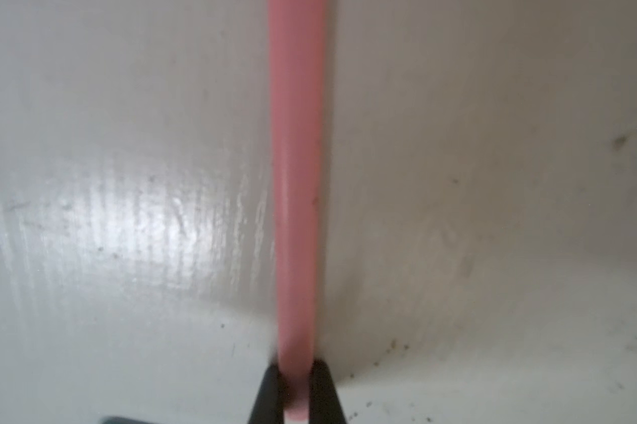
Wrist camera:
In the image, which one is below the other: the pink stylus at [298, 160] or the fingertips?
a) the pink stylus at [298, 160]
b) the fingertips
b
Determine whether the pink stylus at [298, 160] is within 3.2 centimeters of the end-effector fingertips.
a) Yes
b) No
b
